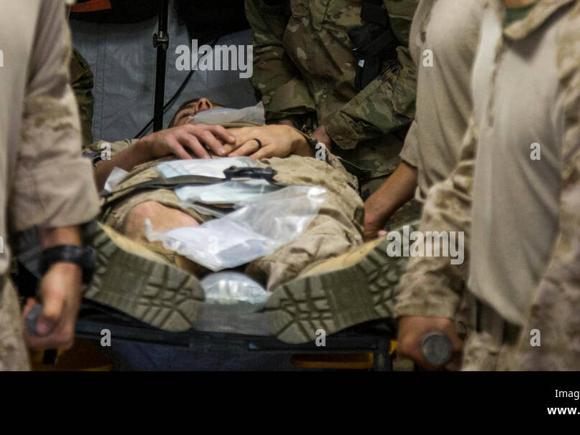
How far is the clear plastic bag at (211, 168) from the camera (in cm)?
255.0
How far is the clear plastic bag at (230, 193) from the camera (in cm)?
241.8
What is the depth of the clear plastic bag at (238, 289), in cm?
204.3
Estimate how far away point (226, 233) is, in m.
2.238
